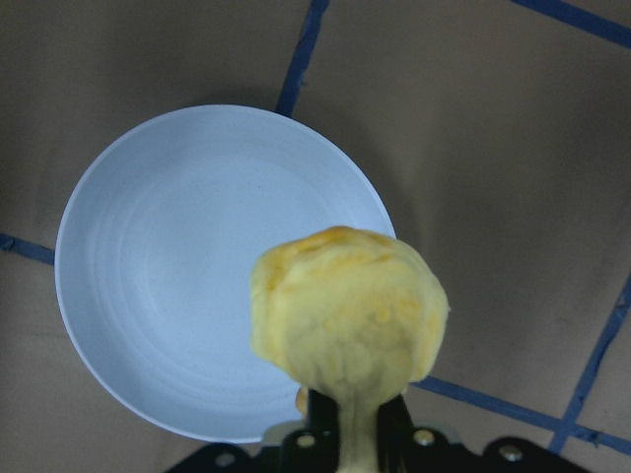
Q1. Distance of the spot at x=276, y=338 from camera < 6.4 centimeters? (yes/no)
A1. No

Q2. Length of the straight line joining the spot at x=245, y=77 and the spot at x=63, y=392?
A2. 24.1 centimeters

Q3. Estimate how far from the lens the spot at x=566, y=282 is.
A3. 29.0 centimeters

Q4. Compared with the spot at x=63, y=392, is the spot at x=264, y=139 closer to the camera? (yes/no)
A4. Yes

